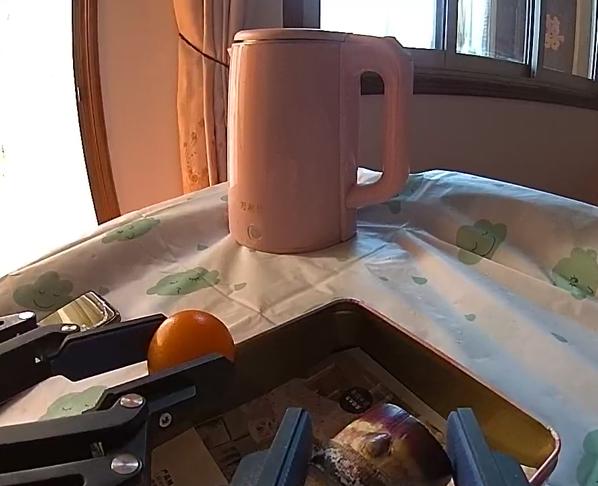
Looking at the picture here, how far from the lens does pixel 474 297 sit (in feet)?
0.972

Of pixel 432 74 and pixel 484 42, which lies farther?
pixel 484 42

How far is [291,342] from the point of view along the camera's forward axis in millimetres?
228

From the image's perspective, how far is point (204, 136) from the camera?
0.952 meters

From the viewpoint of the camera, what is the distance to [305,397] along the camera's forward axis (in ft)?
0.741

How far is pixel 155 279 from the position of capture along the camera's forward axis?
0.380m

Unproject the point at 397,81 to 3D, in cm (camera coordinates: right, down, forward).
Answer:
(8.0, -14.5, 33.6)

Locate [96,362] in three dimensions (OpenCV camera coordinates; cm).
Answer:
(-8.3, 4.3, 14.7)

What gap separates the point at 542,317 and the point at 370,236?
0.200m

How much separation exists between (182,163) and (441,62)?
93.3 cm

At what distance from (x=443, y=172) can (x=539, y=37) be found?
1512 mm

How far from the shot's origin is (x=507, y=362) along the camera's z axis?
23.4 cm

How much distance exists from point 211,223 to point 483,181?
0.301 meters

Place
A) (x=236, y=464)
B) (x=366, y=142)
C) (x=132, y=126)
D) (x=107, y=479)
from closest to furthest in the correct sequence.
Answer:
(x=107, y=479) → (x=236, y=464) → (x=132, y=126) → (x=366, y=142)

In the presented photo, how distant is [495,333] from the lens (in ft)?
0.854

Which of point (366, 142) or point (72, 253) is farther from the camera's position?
point (366, 142)

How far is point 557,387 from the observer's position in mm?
203

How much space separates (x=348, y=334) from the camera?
24.7 cm

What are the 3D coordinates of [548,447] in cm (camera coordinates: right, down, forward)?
(10.1, 8.2, 13.1)

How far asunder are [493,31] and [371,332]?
165.9cm

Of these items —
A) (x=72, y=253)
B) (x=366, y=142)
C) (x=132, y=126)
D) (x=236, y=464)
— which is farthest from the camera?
(x=366, y=142)

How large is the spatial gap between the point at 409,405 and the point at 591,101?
2.088m
